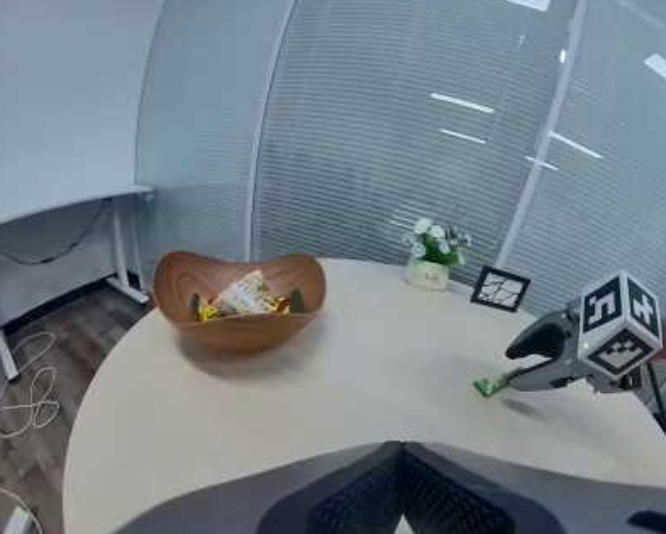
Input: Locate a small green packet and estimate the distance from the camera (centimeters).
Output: [490, 383], 30 cm
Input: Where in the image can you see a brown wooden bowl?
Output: [238, 333]
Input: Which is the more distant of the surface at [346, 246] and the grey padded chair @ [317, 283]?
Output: I can't find the grey padded chair in this picture.
